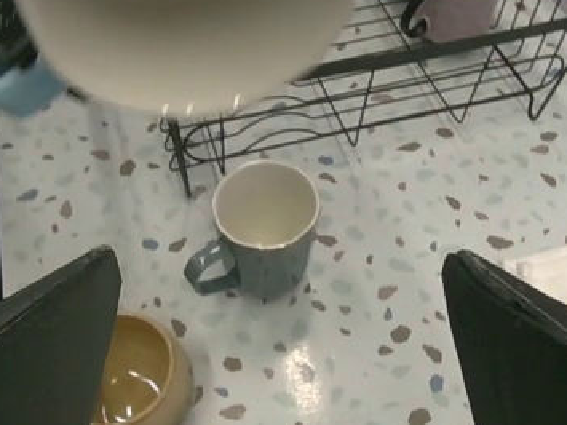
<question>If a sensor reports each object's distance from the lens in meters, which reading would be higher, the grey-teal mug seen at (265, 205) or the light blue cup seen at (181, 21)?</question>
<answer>The grey-teal mug.</answer>
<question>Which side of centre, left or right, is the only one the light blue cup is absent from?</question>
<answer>Right.</answer>
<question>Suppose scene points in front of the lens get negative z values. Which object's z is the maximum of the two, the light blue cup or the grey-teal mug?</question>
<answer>The light blue cup.</answer>
